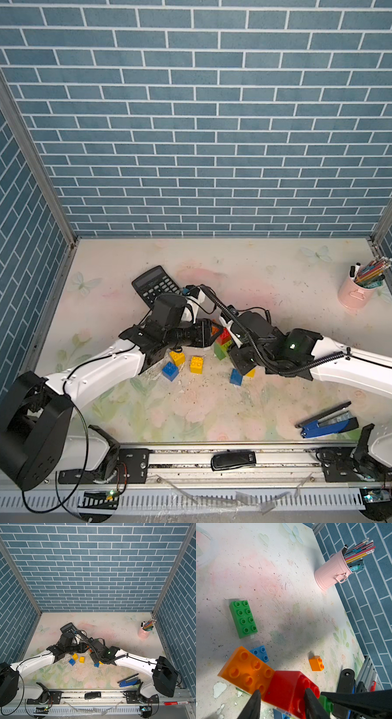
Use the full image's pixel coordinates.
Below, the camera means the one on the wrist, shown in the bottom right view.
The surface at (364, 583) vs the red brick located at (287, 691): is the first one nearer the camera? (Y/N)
N.
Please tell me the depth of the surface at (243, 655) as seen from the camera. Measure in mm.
Approx. 98 mm.
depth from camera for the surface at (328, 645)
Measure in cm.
Approx. 40.1 cm.
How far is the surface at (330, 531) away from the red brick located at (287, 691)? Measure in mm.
Approx. 781 mm.
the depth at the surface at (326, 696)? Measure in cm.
Approx. 13.0 cm.
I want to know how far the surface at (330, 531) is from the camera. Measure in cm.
Approx. 65.2 cm.
